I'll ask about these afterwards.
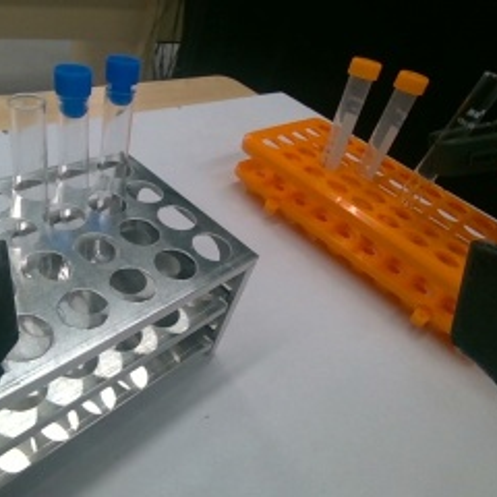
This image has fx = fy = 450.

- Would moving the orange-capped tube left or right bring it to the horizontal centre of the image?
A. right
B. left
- B
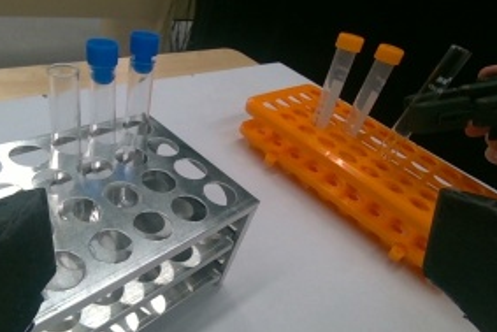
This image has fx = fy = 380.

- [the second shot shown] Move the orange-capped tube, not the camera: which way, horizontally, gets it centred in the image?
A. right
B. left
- B
